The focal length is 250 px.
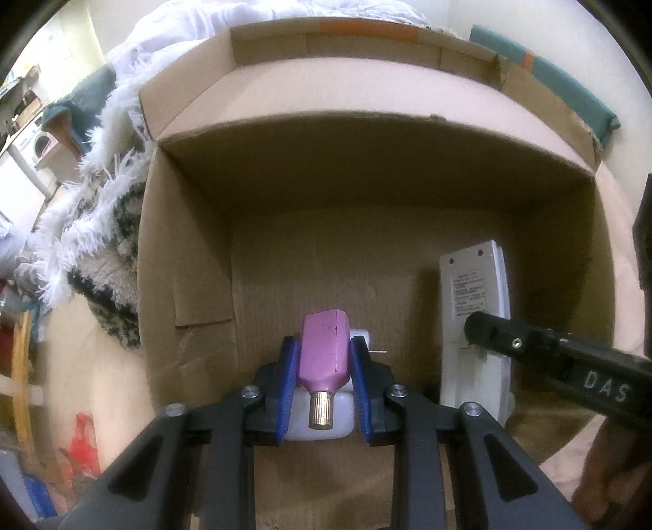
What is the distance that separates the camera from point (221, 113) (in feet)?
0.288

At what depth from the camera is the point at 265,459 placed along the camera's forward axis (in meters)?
0.150

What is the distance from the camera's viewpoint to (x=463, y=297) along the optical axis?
0.147 m

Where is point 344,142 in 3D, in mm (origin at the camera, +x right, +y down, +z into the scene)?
(10, -60, 100)

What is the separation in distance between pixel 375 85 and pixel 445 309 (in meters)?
0.151

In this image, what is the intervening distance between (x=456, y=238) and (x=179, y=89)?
222 mm

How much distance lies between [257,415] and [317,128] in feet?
0.354

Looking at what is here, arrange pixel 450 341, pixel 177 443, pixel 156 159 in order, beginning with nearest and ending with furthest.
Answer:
pixel 177 443, pixel 156 159, pixel 450 341

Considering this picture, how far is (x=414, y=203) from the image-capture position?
0.581ft

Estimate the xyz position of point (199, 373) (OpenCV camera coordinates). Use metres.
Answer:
(-0.065, 0.050, 0.113)

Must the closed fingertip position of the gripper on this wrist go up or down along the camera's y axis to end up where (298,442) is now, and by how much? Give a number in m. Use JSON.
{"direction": "down", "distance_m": 0.087}

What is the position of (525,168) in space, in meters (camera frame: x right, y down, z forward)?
(0.123, -0.066, 0.105)

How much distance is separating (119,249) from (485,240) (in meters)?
0.293

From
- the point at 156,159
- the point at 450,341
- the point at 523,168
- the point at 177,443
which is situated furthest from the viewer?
the point at 450,341

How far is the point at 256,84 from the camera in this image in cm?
11.1

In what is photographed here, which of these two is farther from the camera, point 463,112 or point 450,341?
point 450,341

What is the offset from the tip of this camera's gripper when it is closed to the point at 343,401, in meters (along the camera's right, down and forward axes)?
(0.014, 0.050, 0.025)

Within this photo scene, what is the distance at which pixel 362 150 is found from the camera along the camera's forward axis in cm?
10.6

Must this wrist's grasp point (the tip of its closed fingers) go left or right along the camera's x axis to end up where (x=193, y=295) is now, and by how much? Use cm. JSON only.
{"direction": "left", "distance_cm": 6.7}

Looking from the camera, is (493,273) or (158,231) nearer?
(158,231)

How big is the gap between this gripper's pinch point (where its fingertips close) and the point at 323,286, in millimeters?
56

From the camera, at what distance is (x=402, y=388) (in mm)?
78

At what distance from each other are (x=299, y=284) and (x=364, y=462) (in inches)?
5.66

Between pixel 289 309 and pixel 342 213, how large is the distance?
8.1 cm

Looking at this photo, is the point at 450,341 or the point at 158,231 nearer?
the point at 158,231

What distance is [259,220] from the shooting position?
0.600 feet

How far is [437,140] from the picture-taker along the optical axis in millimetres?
95
